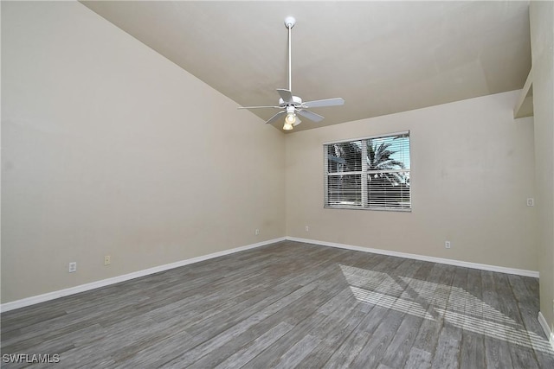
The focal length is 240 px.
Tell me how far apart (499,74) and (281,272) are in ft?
13.3

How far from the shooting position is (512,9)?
2.41 metres

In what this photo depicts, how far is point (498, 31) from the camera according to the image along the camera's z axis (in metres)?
2.65

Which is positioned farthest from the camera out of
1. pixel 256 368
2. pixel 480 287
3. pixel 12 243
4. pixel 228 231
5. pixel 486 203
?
pixel 228 231

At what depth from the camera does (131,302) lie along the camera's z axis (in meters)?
2.70

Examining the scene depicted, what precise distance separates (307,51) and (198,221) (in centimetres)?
321

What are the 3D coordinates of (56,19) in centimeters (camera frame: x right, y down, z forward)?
(-259, -194, 288)

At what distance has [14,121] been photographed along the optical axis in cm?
261

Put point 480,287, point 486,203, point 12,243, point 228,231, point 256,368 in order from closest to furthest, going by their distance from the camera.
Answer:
point 256,368 → point 12,243 → point 480,287 → point 486,203 → point 228,231

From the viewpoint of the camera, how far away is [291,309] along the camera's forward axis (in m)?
2.51

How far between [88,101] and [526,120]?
5969 millimetres

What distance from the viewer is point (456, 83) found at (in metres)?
3.56

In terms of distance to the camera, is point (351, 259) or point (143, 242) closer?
point (143, 242)

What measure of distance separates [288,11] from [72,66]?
2.70 m

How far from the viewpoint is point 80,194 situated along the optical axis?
3023 mm

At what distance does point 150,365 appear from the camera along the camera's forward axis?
66.9 inches

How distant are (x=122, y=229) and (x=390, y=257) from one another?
172 inches

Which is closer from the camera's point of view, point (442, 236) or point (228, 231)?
point (442, 236)

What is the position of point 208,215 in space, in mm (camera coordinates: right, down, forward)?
(-1255, 568, 4461)

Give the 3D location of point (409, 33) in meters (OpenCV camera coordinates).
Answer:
(1.55, -1.77, 2.86)

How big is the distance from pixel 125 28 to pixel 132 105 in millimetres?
1025

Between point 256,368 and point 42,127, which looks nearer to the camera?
point 256,368

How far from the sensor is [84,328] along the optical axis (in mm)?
2184
